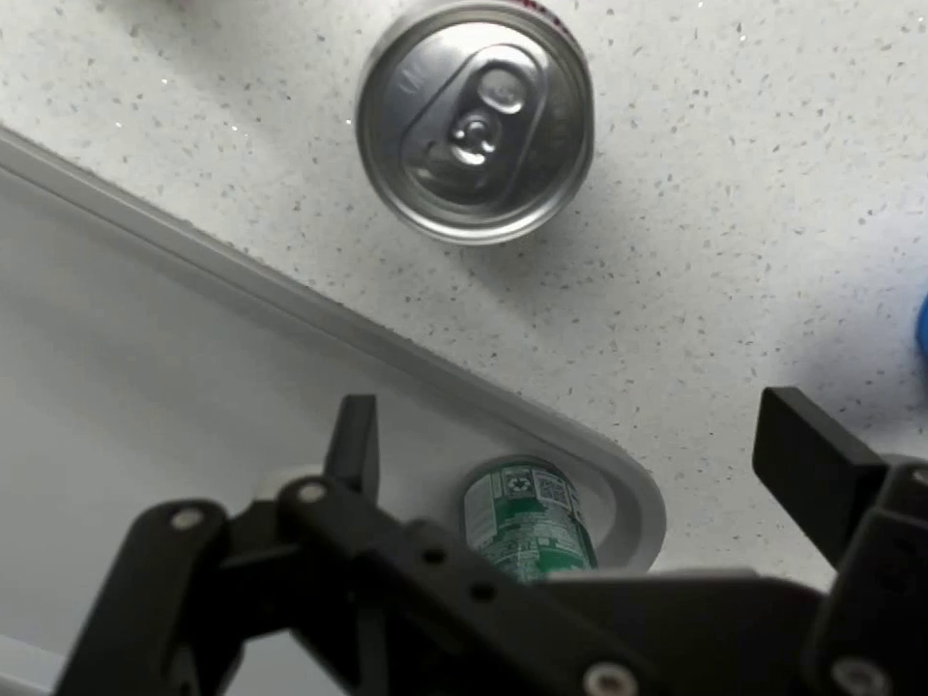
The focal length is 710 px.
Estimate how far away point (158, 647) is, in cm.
8.1
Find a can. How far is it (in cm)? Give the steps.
Position in the image: (473, 109)
Opposite edges: (355, 122), (593, 122)
Size in pixels = 593 - 355 = 238 px
True size: about 5.3 cm
Depth = focal length * true size / size in pixels = 710 * 5.3 / 238 = 15.8 cm
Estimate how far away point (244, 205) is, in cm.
27.4
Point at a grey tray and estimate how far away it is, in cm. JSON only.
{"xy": [77, 370], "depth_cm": 30.8}
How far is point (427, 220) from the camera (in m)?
0.169
